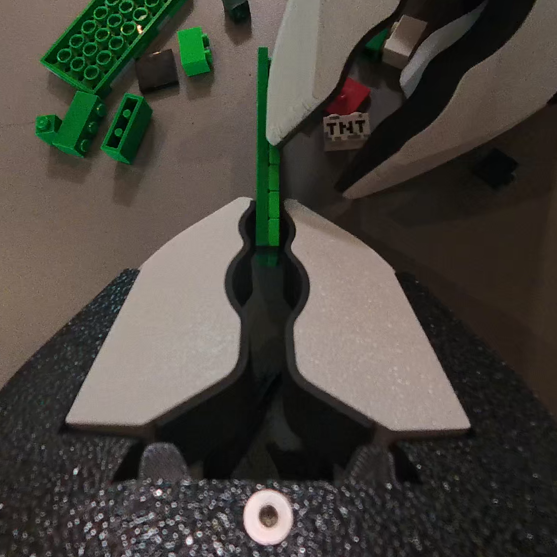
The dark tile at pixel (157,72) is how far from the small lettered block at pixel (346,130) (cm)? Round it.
8
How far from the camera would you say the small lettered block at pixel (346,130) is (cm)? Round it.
14
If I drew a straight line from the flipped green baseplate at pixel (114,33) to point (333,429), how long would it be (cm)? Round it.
17
